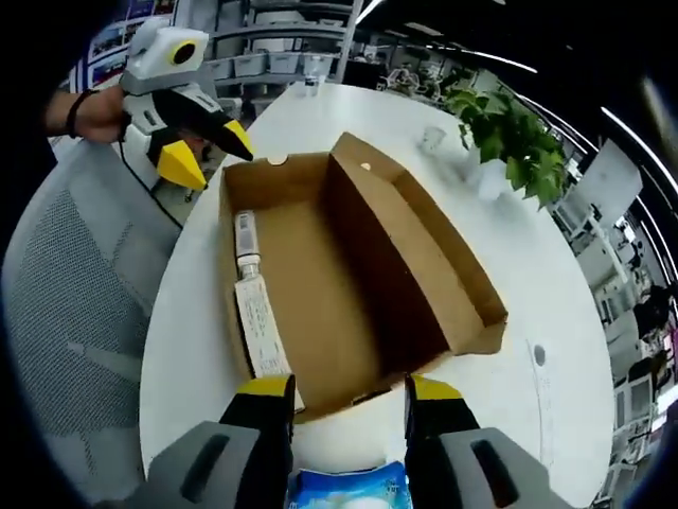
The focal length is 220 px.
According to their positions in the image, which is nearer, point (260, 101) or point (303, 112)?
point (303, 112)

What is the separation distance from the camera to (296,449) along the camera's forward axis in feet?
0.54

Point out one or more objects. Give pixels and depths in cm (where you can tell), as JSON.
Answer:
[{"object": "box", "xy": [318, 286], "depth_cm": 26.3}, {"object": "grey mesh chair", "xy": [64, 309]}]

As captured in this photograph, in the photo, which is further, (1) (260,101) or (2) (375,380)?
(1) (260,101)

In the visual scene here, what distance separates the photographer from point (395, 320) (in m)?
0.23

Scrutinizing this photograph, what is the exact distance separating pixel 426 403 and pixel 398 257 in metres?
0.15

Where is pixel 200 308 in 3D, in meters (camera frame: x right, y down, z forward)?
(-0.173, 0.041, 0.218)

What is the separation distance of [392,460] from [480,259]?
355 millimetres

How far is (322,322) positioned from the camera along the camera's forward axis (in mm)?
240

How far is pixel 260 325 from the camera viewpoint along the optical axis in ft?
0.54

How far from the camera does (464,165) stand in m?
0.53

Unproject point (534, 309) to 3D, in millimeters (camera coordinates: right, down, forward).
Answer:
(372, 73, 333)

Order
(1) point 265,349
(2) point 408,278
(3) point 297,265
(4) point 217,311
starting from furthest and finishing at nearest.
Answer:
(3) point 297,265
(4) point 217,311
(2) point 408,278
(1) point 265,349

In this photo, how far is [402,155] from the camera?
0.53 meters

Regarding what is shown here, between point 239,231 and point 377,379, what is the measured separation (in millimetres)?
234

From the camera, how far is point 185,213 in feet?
4.02

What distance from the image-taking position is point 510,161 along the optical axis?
0.35 meters

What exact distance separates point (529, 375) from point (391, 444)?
0.26 m
